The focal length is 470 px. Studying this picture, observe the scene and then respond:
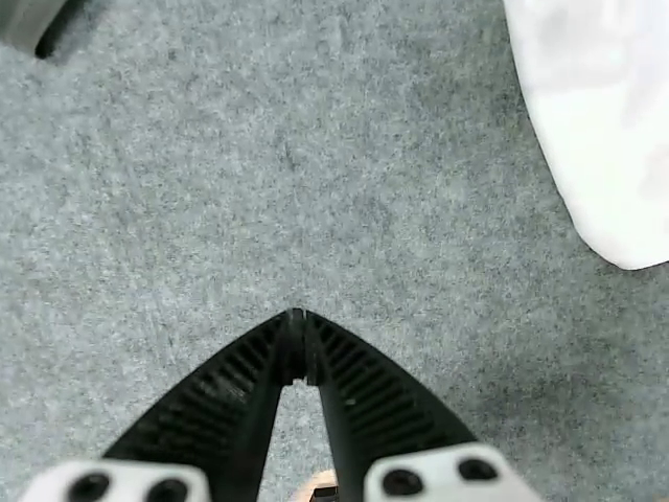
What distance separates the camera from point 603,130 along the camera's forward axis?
0.690 ft

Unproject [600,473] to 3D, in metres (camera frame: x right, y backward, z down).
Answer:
(0.144, -0.246, 0.118)

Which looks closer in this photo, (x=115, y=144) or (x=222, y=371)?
(x=222, y=371)

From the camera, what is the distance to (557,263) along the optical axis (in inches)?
8.82

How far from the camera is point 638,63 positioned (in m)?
0.204

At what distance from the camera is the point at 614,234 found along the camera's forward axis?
0.719ft

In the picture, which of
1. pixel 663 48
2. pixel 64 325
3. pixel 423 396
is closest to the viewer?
pixel 423 396

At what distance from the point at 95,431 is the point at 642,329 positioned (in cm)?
28.5

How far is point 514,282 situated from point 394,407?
0.156 m

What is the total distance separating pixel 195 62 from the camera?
215mm

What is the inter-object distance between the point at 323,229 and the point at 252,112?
0.063 metres

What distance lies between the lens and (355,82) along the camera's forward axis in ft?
0.699

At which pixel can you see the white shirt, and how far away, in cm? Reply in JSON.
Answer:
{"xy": [605, 124], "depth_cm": 21.0}

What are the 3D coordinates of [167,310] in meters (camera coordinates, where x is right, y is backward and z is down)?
(-0.078, -0.242, 0.033)

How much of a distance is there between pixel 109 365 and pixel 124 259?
59 mm

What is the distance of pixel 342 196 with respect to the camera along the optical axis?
224 millimetres

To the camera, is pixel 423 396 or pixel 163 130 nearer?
pixel 423 396

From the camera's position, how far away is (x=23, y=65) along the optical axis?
0.723 ft
